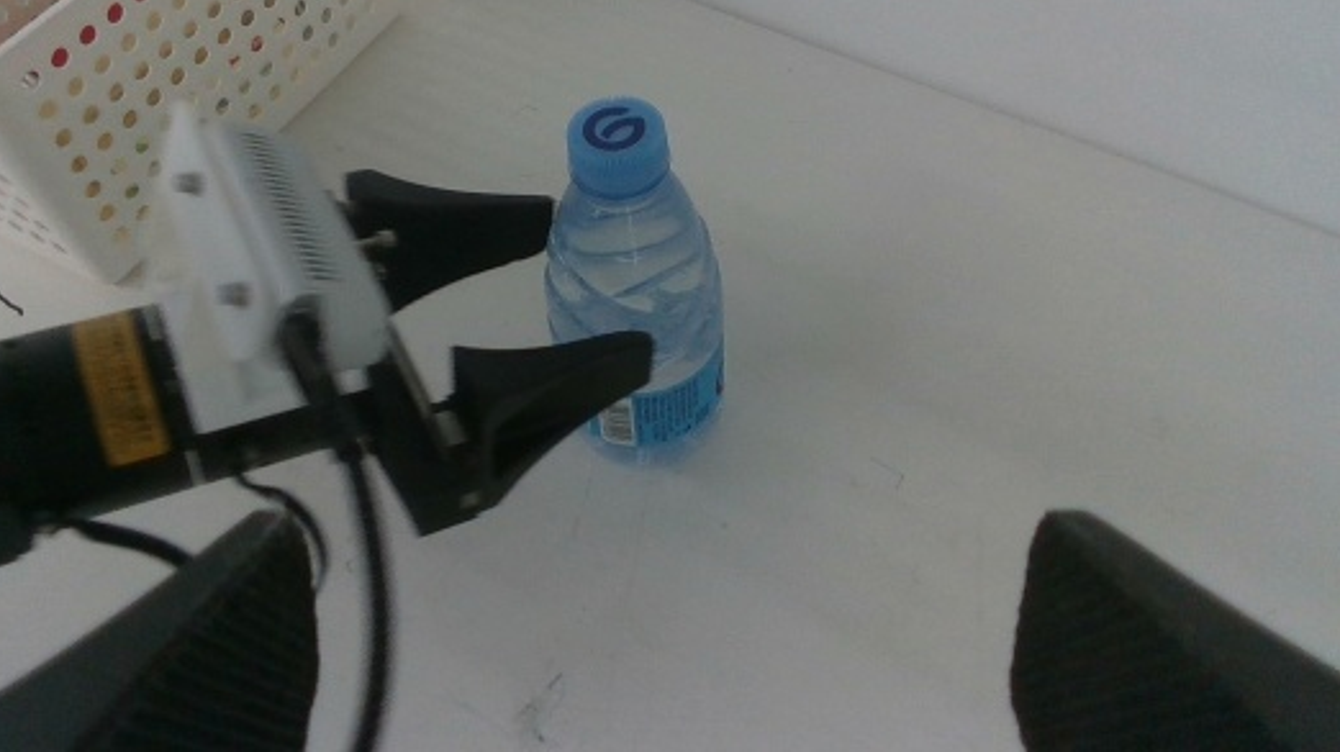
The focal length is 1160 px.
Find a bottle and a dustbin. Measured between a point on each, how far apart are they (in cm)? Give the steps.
Bottle: pixel (637, 291), depth ≈ 38.4 cm
Dustbin: pixel (91, 34), depth ≈ 48.0 cm
Offset across the image ≈ 24.5 cm
Depth offset = 48.0 − 38.4 = 9.6 cm
Distance = √(offset across the image² + depth offset²) = √(24.5² + 9.6²) = 26.3 cm
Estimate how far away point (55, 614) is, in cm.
44.6
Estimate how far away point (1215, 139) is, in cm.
52.7
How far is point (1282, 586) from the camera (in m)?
0.423
